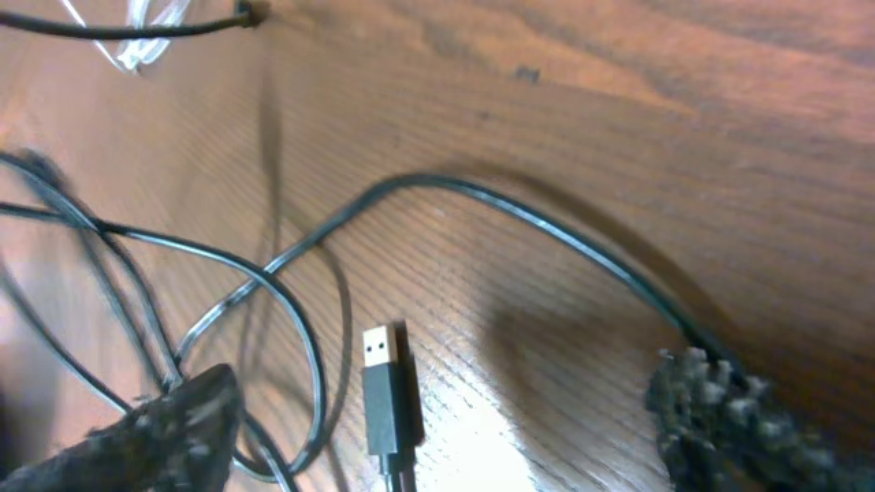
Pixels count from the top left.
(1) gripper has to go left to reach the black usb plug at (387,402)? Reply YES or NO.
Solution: YES
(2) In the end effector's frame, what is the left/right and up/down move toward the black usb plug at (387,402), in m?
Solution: 0.01 meters to the left, 0.03 meters down
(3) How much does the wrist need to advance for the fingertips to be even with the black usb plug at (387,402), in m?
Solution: 0.04 meters
